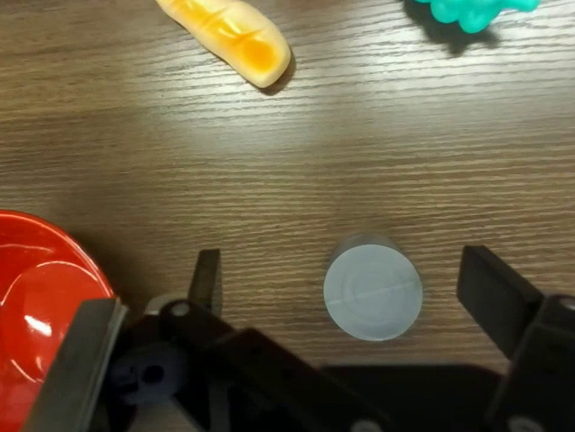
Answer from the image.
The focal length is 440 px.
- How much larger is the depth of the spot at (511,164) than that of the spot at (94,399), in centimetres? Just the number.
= 16.4
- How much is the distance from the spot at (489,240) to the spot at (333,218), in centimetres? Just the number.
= 8.6
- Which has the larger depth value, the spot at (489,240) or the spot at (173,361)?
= spot at (489,240)
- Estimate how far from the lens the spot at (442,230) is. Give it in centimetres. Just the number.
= 25.2
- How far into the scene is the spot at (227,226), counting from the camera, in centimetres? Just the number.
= 27.2
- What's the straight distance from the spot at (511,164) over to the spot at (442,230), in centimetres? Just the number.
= 5.0
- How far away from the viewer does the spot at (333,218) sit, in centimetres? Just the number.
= 26.1
